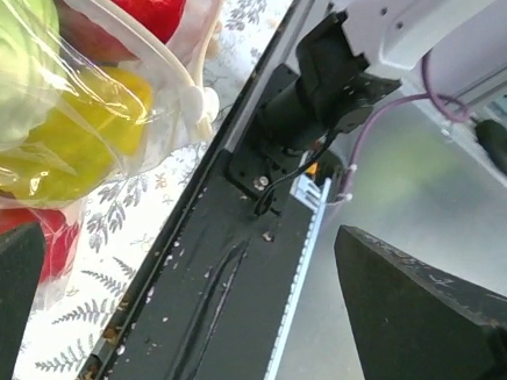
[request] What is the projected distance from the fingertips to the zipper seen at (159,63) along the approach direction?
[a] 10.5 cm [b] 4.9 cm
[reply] a
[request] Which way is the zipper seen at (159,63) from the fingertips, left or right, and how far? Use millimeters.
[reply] left 14 mm
